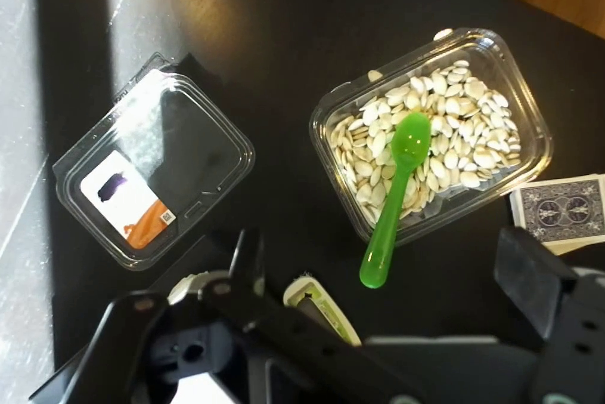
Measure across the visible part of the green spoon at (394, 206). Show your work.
Physical size ≈ 15.7 cm
Endpoints: (375, 287), (418, 112)
Size in the image = sqrt((418 - 375)^2 + (287 - 112)^2) = 180 px
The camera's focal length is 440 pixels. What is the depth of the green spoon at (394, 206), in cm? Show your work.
Distance from the camera = focal length * physical size / size in the image = 440 * 15.7 / 180 = 38.4 cm
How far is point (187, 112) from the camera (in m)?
0.437
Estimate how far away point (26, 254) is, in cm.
43.8
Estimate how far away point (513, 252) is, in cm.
14.8
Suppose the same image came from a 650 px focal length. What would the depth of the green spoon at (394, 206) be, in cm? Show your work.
Distance from the camera = focal length * physical size / size in the image = 650 * 15.7 / 180 = 56.7 cm
